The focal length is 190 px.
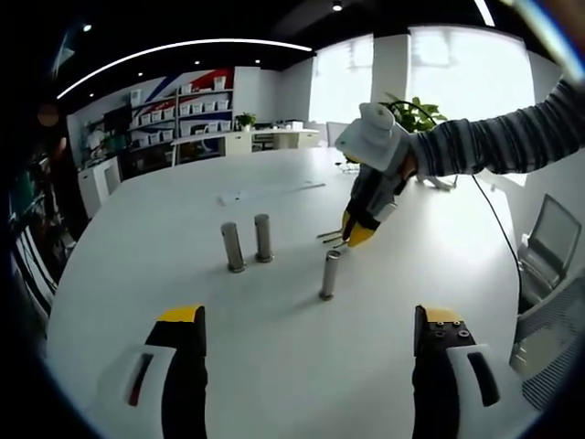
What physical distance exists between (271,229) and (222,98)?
548.6 cm

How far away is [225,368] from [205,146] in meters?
4.845

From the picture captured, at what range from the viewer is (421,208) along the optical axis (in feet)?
1.535

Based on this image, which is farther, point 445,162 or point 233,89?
point 233,89

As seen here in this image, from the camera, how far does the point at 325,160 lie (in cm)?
88.3

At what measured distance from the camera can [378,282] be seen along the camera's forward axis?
0.783 feet

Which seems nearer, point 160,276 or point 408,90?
point 160,276

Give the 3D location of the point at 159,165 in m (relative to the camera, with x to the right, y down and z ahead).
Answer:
(-3.718, -1.482, 3.752)

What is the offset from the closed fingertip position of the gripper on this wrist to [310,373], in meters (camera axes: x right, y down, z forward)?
(0.001, 0.075, 0.020)

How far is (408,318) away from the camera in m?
0.185

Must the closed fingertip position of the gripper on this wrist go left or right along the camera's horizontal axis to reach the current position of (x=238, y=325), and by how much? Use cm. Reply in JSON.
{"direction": "left", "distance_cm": 7.3}

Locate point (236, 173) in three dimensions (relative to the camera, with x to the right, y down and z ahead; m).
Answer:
(-0.241, -0.177, 0.631)

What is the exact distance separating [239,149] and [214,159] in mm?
2060

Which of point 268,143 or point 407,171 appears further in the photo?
point 268,143

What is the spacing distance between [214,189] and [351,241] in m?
0.403

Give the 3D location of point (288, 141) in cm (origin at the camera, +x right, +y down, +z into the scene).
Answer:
(-31.3, -154.1, 337.5)

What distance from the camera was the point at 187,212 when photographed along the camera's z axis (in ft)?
1.233

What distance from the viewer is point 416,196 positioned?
55.4 cm

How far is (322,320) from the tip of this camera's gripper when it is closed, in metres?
0.086

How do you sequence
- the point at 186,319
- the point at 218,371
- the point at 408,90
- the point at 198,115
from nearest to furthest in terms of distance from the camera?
the point at 186,319 < the point at 218,371 < the point at 408,90 < the point at 198,115

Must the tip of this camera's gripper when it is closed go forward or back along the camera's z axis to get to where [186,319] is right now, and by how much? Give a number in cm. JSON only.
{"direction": "back", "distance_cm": 3.9}

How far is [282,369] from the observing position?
0.138 m

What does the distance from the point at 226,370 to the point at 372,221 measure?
0.248 meters

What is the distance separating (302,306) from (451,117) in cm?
271.8

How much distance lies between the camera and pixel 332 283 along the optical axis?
0.666 ft

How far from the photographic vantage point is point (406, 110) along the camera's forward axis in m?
0.639

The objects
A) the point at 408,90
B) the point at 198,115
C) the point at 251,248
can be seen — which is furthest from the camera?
the point at 198,115
